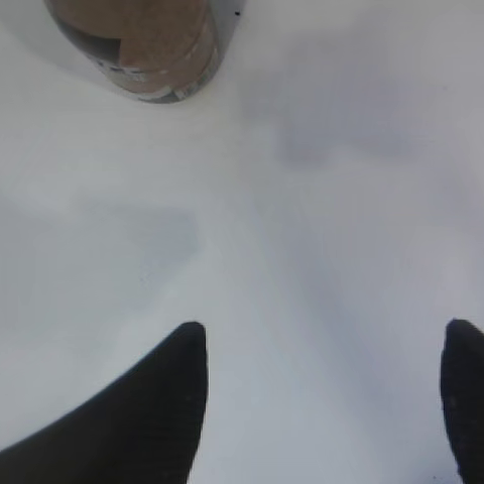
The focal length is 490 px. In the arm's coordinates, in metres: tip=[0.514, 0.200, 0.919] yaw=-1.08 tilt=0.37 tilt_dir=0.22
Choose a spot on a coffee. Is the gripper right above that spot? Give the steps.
Coffee: at (144, 46)
Going straight down, the gripper lands at: (292, 282)
Offset right in the picture ≈ -0.058 m
Offset up in the picture ≈ 0.096 m
Picture right, in the arm's axes = (cos(yaw), sin(yaw)) = (cos(-1.08), sin(-1.08)) = (0.471, -0.882)
Picture up, in the arm's axes = (-sin(yaw), cos(yaw)) = (0.882, 0.471)
Move = offset right × picture right + offset up × picture up = -0.058 × (0.471, -0.882) + 0.096 × (0.882, 0.471) = (0.057, 0.096) m
Goal = tip + move = (0.514, 0.200) + (0.057, 0.096) = (0.571, 0.296) m
Length of the move = √(0.057² + 0.096²) = 0.112 m
Lined up (within 0.02 m)? 0.112 ≥ 0.02, so no
